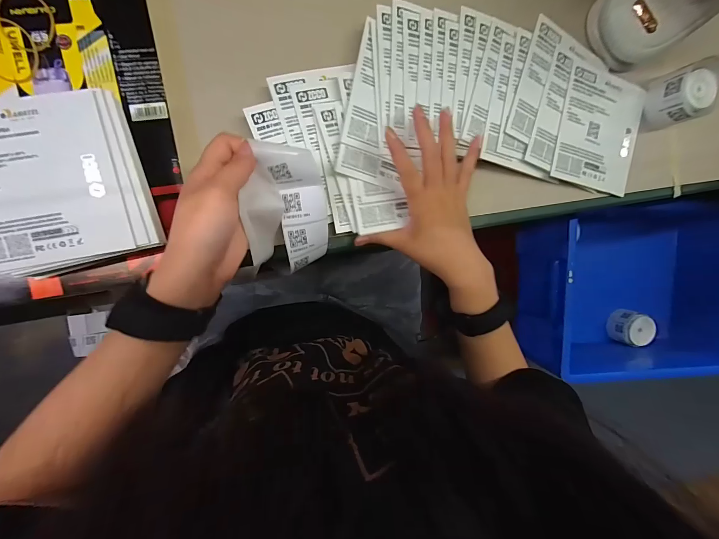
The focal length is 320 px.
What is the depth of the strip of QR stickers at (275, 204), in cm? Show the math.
Edge pixels: (289, 145), (293, 272)
Physical span ≈ 10.9 cm
Span in pixels = √((293 - 289)² + (272 - 145)²) = 127 px
Depth = focal length × physical span / span in pixels = 320 × 10.9 / 127 = 27.5 cm
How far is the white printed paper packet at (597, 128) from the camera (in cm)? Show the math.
Edge pixels: (608, 72), (584, 187)
Physical span ≈ 12.9 cm
Span in pixels = √((608 - 584)² + (187 - 72)²) = 117 px
Depth = focal length × physical span / span in pixels = 320 × 12.9 / 117 = 35.3 cm
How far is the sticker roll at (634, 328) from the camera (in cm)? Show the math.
Edge pixels: (605, 328), (657, 328)
Physical span ≈ 10.8 cm
Span in pixels = 657 - 605 = 52 px
Depth = focal length × physical span / span in pixels = 320 × 10.8 / 52 = 66.5 cm
